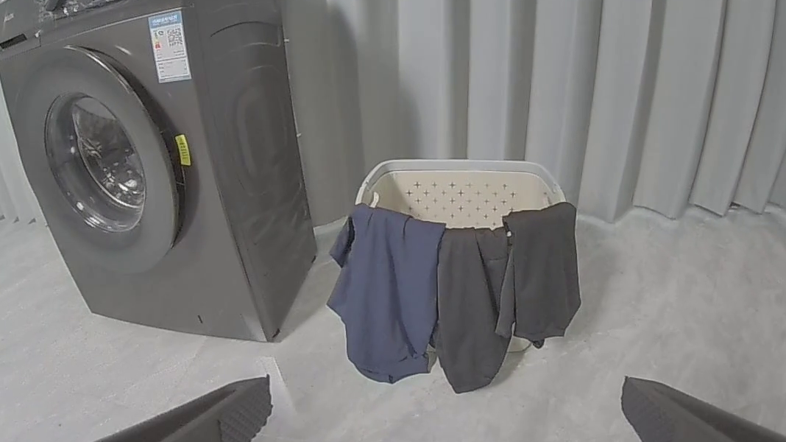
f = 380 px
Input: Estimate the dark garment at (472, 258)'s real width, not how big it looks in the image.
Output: 0.106 metres
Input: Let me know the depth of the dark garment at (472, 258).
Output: 0.644 metres
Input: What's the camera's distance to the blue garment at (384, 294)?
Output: 0.675 metres
